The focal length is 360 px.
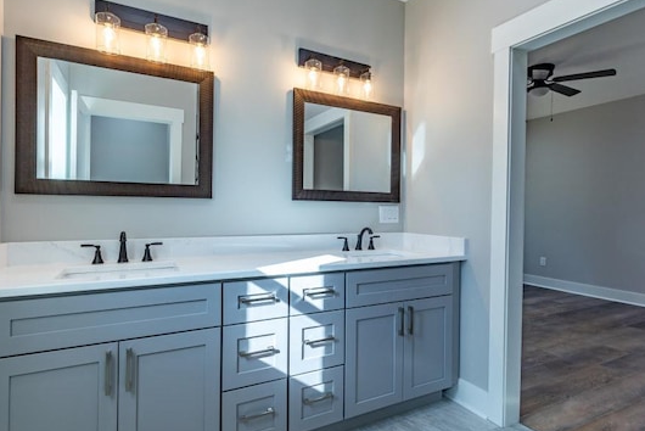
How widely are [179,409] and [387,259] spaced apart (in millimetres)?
1196

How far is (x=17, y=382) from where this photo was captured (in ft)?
3.85

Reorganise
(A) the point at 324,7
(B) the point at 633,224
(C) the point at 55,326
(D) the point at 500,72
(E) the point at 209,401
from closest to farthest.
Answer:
1. (C) the point at 55,326
2. (E) the point at 209,401
3. (D) the point at 500,72
4. (A) the point at 324,7
5. (B) the point at 633,224

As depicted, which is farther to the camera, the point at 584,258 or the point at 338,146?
the point at 584,258

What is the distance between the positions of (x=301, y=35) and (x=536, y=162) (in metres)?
4.64

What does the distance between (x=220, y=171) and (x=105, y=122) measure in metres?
0.61

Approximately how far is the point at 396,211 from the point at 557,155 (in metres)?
3.89

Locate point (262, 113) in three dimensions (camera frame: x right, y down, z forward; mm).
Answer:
(-362, -608, 2122)

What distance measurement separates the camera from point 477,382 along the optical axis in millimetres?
2137

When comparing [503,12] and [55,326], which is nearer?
[55,326]

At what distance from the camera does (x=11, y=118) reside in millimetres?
1532

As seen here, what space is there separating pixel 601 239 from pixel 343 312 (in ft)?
15.0

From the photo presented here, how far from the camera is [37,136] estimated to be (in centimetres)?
158

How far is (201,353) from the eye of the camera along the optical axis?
4.79ft

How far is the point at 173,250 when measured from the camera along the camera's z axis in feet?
6.10

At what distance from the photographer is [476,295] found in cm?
216

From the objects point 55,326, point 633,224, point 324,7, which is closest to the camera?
point 55,326

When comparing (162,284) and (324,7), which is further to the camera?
(324,7)

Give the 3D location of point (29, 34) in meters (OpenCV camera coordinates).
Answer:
(-1.33, -0.82, 1.57)

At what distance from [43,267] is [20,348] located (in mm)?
489

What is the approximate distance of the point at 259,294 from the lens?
5.19 feet

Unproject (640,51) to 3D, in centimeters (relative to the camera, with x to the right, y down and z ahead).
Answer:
(286, -147, 330)

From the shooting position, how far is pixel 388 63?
102 inches
